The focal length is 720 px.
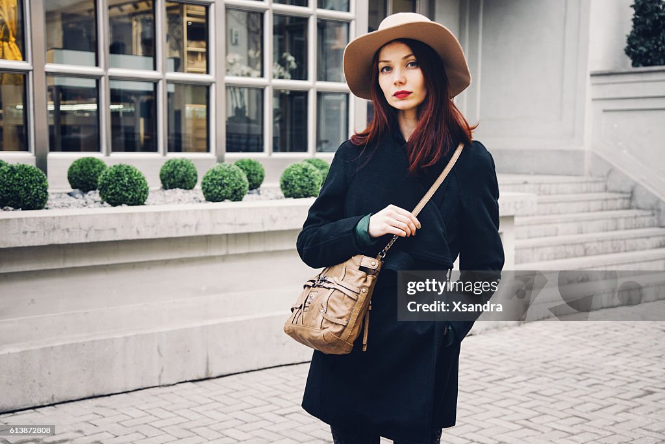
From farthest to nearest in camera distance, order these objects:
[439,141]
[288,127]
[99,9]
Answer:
[288,127] > [99,9] > [439,141]

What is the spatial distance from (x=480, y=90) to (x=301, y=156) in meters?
5.39

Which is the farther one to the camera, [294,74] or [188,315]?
[294,74]

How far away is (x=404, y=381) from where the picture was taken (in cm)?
245

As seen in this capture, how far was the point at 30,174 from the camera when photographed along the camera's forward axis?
16.8 ft

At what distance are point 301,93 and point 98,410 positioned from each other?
488 cm

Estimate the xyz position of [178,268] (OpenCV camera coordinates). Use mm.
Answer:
(-1147, 344, 5371)

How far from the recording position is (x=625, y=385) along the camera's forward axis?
547cm

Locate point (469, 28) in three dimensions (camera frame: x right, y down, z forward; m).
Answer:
(2.41, -3.39, 12.60)

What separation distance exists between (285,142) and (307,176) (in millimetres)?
2032

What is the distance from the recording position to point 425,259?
2.47 metres

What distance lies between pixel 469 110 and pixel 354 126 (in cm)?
461

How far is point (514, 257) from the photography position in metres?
7.53

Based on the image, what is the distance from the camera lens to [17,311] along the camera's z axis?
4.70m

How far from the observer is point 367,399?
248 centimetres

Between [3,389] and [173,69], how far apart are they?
13.1 ft

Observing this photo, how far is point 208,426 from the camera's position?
4473 millimetres

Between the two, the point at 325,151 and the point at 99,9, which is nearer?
the point at 99,9

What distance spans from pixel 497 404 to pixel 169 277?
8.28ft

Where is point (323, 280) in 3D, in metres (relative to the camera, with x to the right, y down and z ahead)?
(-0.03, 0.20, 2.46)

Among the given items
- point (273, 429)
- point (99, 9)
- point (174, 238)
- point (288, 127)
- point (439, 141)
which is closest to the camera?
point (439, 141)

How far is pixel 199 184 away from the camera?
25.2ft

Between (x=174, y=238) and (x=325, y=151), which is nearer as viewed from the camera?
(x=174, y=238)
